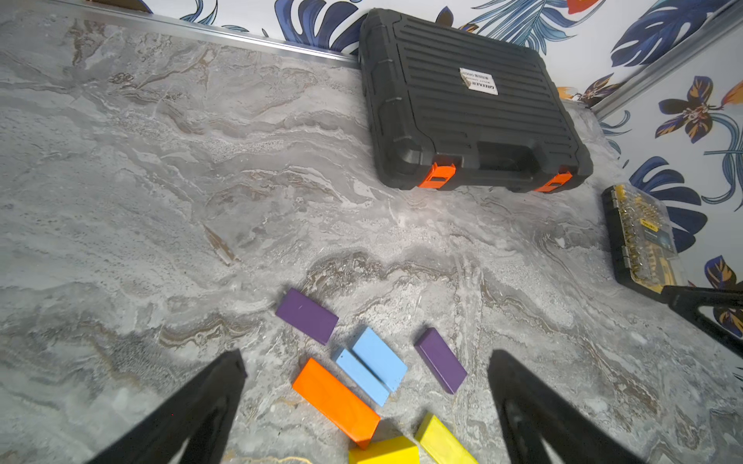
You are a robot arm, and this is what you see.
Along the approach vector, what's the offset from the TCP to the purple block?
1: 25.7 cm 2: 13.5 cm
2
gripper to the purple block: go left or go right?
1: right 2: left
2
